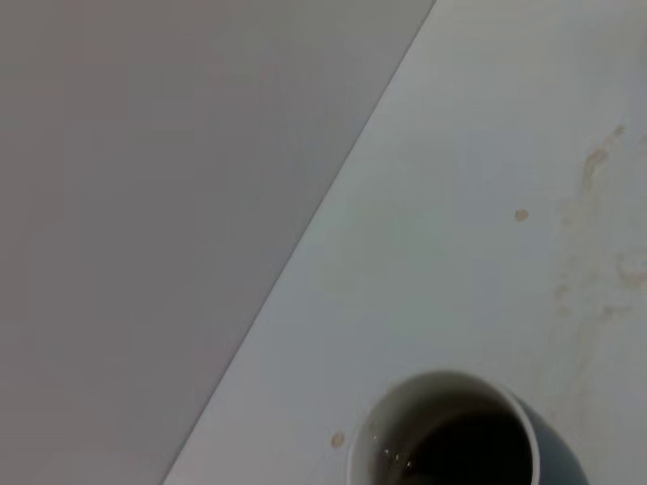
The cup located at (x=445, y=435) and the grey back wall located at (x=153, y=202) sit about 22 centimetres from each other.
The straight-line distance between the surface at (x=611, y=357) and the surface at (x=286, y=27) is 30 centimetres.
From where the picture was taken, the surface at (x=241, y=190) is about 44 centimetres away.
